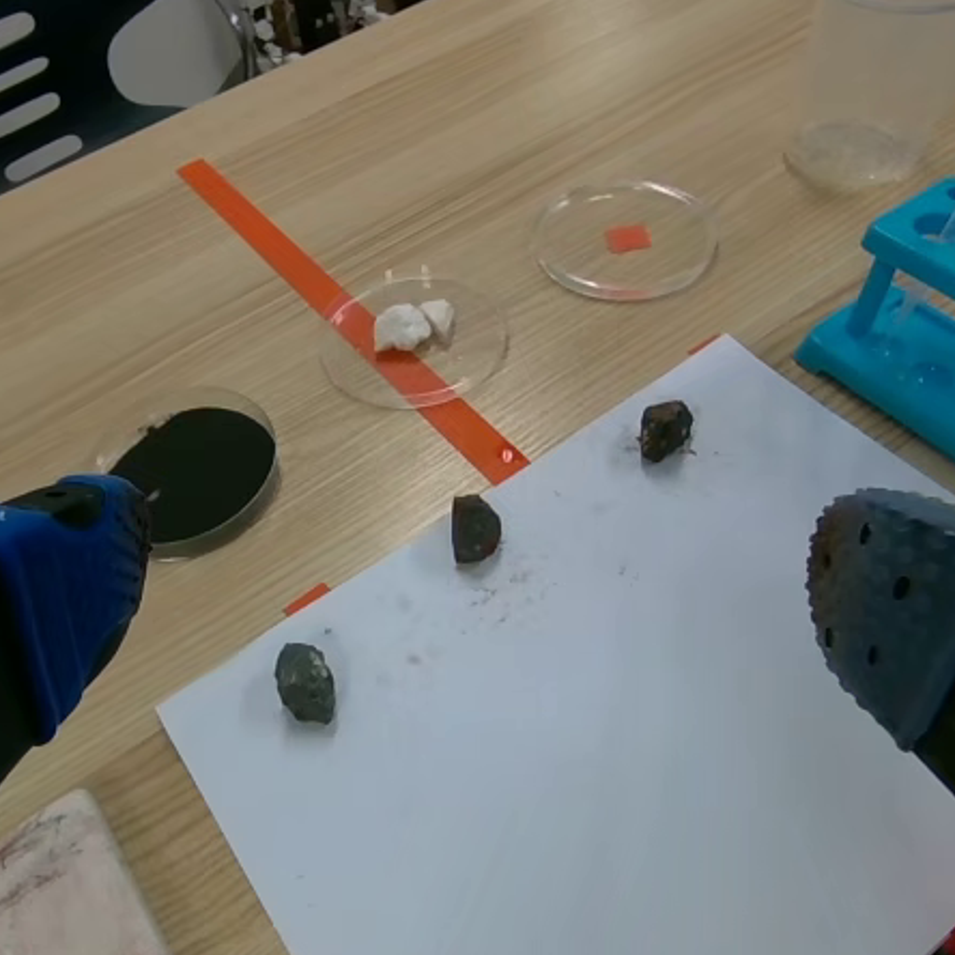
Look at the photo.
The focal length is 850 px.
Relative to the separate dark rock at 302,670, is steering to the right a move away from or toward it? away from
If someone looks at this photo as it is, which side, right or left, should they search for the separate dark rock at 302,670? left
